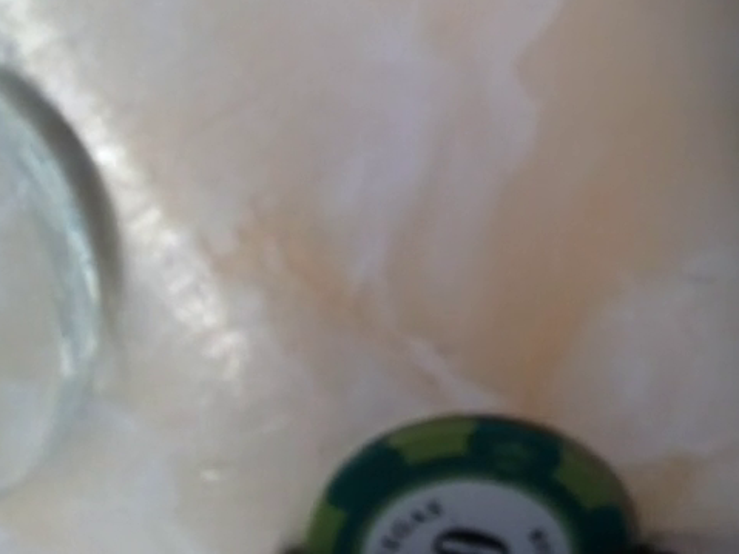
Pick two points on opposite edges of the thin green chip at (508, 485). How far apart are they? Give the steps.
True size ≈ 3.5 cm
Opposite edges: (329, 485), (620, 485)
Size in pixels = 620 − 329 = 291 px
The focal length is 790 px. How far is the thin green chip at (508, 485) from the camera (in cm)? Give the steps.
Depth = focal length × true size / size in pixels = 790 × 3.5 / 291 = 9.5 cm
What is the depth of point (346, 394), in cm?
8.9
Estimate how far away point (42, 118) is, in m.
0.08
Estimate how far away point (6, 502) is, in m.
0.09
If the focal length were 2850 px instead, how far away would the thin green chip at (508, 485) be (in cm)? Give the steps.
Depth = focal length × true size / size in pixels = 2850 × 3.5 / 291 = 34.3 cm
